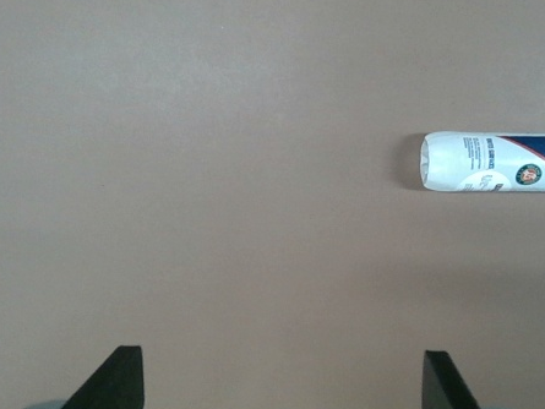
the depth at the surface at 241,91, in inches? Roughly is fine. 25 inches.
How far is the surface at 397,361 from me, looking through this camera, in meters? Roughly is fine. 0.67 meters.
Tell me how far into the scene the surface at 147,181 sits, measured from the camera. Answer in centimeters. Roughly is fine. 67 centimeters.
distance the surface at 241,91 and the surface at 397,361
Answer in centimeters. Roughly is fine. 44 centimeters.
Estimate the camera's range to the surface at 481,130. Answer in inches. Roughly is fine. 24 inches.
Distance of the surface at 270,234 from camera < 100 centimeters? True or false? True.
